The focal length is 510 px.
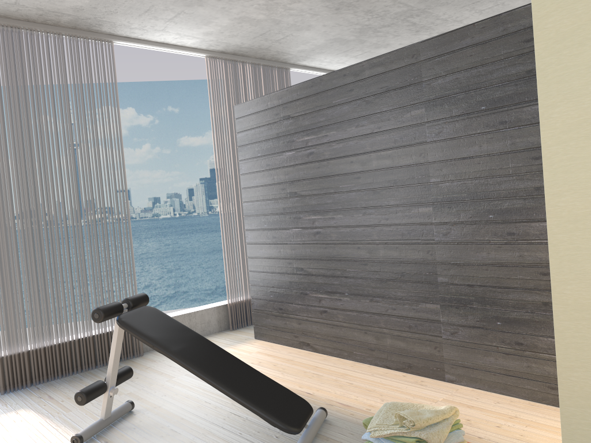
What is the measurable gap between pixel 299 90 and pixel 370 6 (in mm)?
962

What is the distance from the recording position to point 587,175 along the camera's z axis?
1.73 metres

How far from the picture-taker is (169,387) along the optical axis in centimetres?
358

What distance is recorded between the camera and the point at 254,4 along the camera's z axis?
395cm

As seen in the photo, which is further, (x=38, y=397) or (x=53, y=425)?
(x=38, y=397)

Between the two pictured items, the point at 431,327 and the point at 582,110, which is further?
the point at 431,327

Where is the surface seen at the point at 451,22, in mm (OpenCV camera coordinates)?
(1450, -1852, 4755)

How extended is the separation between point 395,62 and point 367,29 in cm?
162

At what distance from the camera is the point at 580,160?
68.8 inches

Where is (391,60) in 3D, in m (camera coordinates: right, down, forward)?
(0.63, -1.05, 3.34)

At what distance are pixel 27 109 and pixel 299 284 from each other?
251cm

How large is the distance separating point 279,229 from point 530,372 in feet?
7.25

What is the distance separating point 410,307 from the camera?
3.39m

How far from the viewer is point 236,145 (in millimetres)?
5213

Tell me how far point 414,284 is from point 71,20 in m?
3.24

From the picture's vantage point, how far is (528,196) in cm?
276

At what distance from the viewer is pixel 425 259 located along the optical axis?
3.28 m

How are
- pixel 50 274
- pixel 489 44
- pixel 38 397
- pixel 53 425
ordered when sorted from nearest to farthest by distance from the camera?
pixel 489 44 → pixel 53 425 → pixel 38 397 → pixel 50 274

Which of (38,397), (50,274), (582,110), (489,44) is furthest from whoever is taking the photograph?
(50,274)

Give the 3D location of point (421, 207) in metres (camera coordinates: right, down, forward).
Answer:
(0.80, -0.09, 3.26)

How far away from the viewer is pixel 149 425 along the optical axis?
296 centimetres

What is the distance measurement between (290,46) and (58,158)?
7.97 feet

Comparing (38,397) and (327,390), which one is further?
(38,397)
